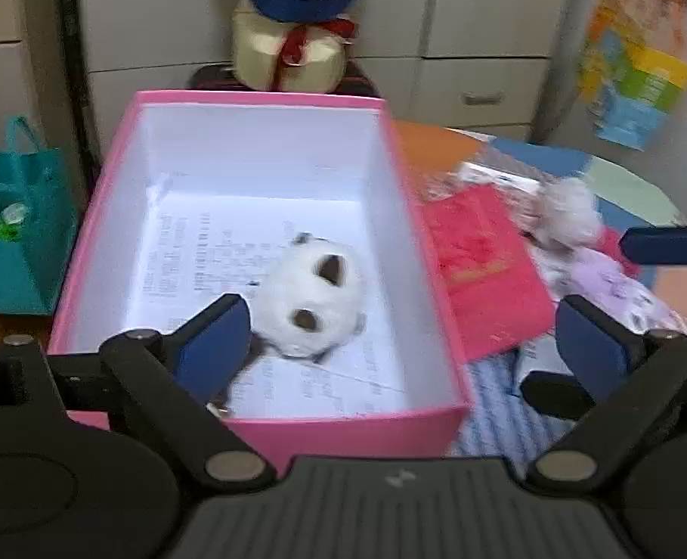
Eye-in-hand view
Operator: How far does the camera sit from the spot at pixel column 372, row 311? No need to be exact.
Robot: 425 mm
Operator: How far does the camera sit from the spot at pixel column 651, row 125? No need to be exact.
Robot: 852 mm
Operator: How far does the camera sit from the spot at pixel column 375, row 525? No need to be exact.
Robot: 57 mm
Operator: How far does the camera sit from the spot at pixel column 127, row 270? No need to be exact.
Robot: 410 mm
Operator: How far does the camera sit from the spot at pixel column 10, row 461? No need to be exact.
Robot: 62 mm
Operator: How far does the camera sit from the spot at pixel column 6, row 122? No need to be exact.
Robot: 1104 mm
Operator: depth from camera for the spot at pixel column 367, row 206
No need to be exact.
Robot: 488 mm
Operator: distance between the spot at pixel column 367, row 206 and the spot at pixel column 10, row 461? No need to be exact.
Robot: 440 mm
